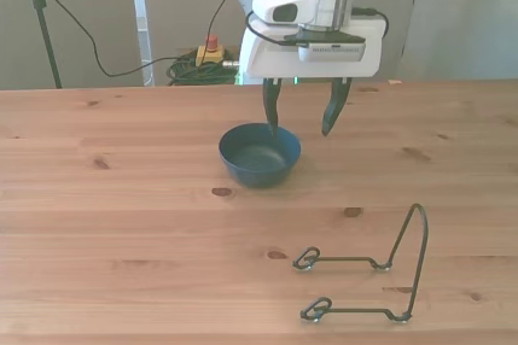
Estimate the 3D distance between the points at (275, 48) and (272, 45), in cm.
0.7
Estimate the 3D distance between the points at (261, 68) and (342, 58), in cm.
11.4
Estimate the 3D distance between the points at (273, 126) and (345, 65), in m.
0.130
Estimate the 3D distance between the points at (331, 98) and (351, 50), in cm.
7.7
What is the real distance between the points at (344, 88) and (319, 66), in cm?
6.0
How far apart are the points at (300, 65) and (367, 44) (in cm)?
9.8
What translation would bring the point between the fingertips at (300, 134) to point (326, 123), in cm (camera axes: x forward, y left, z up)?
-0.7, -3.8, 1.6
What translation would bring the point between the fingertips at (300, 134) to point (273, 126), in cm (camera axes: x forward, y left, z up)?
-2.7, 4.4, 1.3
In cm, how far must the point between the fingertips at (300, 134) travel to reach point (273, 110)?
6.9
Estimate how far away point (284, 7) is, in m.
0.588
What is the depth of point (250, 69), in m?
0.631
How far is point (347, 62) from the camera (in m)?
0.651
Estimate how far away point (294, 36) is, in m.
0.620
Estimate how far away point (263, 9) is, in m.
0.596
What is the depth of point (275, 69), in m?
0.638
